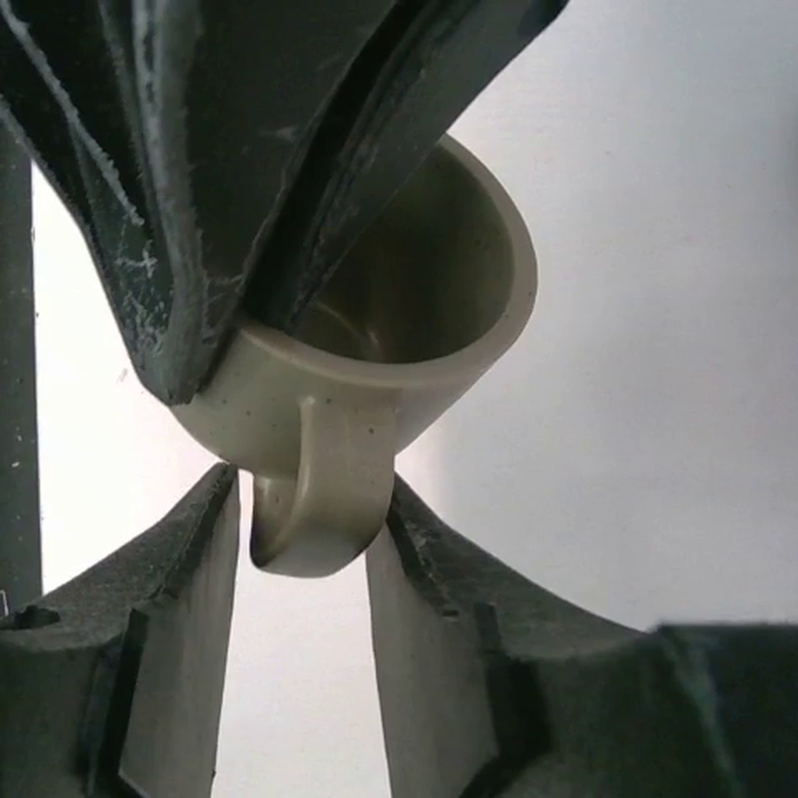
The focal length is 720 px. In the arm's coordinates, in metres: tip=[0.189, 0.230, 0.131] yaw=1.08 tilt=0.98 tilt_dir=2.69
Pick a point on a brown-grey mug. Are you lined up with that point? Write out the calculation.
Brown-grey mug: pixel (320, 399)
Where the gripper would land if lowered vertically: (301, 480)
Error right in the picture ≈ 0.005 m
Error up in the picture ≈ 0.013 m
Picture right, in the arm's axes = (cos(yaw), sin(yaw)) = (cos(1.08), sin(1.08)) = (0.471, 0.882)
Picture up, in the arm's axes = (-sin(yaw), cos(yaw)) = (-0.882, 0.471)
Move = error right × picture right + error up × picture up = 0.005 × (0.471, 0.882) + 0.013 × (-0.882, 0.471) = (-0.009, 0.011) m
New position = tip + move = (0.189, 0.230) + (-0.009, 0.011) = (0.180, 0.241) m
Distance to move = √((-0.009)² + 0.011²) = 0.014 m
Lined up (within 0.02 m)? 0.014 < 0.02, so yes
